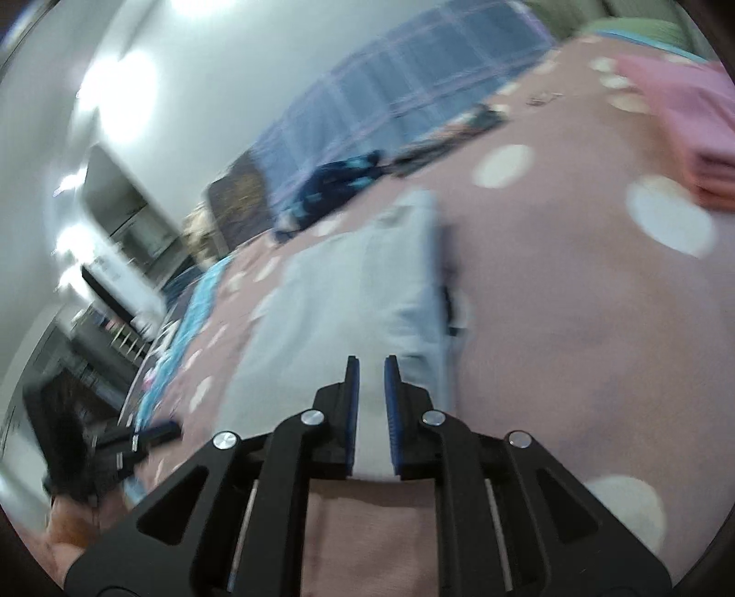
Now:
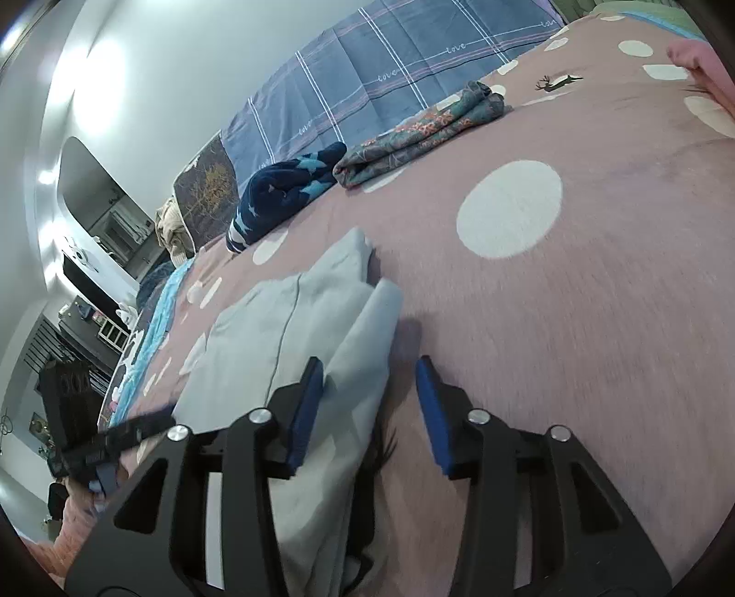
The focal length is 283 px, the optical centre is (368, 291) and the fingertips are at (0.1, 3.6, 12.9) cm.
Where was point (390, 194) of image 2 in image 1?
[431, 175]
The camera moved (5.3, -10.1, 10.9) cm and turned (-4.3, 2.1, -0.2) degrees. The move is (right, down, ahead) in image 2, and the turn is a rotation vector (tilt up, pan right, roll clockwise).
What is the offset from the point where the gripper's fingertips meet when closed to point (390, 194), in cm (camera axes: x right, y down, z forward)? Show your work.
In image 1: (431, 175)
Lens distortion: too large to triangulate
Depth ≈ 24.5 cm
Right of the camera ≈ 2.0 cm
Down from the camera ≈ -8.7 cm
From the fingertips = (right, down, depth) − fingertips = (2.0, -8.7, 24.5) − (0.1, 3.6, 12.9) = (1.9, -12.3, 11.6) cm
Between the fingers? no
